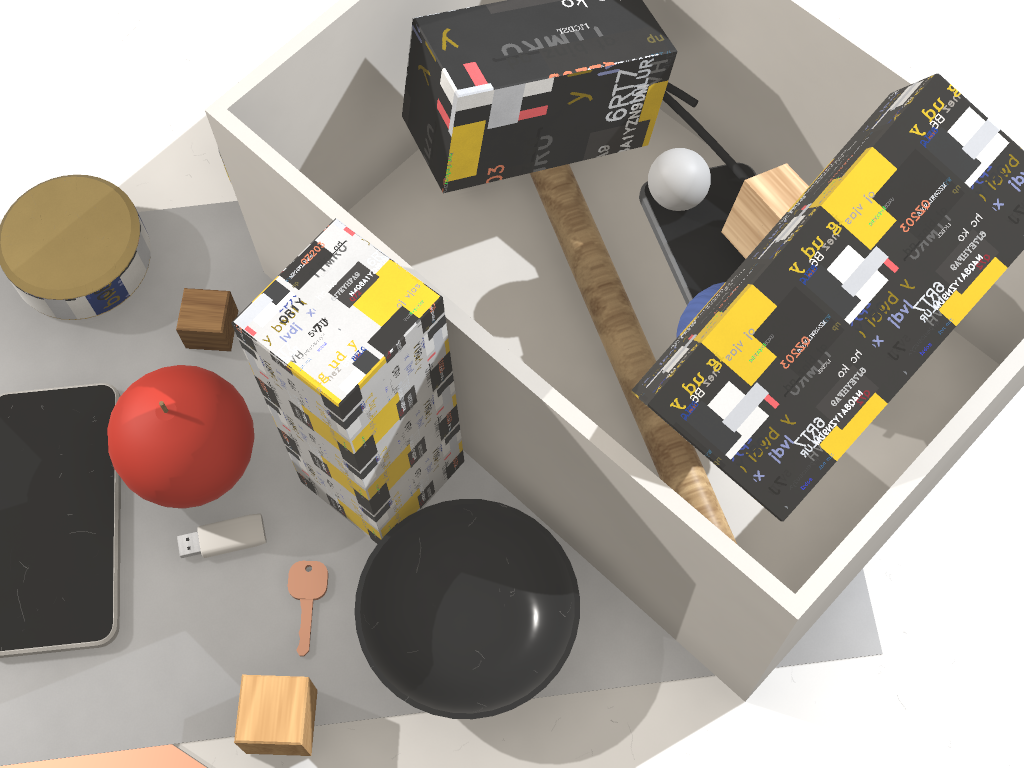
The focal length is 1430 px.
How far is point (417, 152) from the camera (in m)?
0.90
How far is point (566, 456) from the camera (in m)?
0.68
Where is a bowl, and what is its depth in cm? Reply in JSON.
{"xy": [467, 609], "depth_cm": 78.0}
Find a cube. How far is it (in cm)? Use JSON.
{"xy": [207, 319], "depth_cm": 82.9}
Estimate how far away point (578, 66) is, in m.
0.76
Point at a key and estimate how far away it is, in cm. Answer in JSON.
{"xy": [307, 593], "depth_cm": 78.6}
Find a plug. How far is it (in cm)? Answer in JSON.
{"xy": [223, 537], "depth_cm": 79.6}
